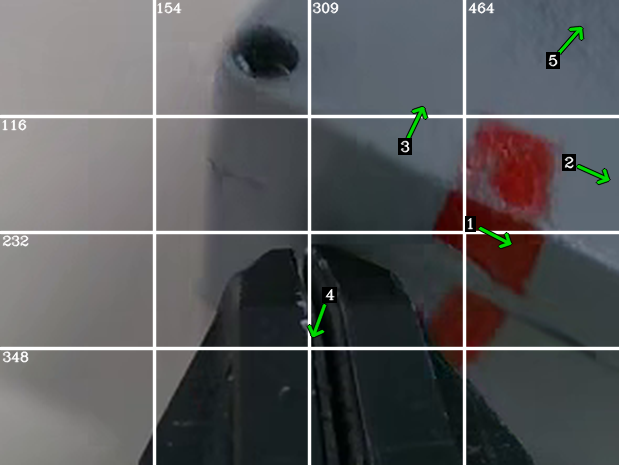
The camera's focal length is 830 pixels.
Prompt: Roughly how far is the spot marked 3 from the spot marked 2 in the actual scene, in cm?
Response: 1.9

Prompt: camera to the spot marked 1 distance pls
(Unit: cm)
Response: 8.2

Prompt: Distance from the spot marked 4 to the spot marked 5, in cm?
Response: 4.5

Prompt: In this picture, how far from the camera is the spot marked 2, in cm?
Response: 8.4

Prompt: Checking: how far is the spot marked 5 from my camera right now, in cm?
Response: 9.3

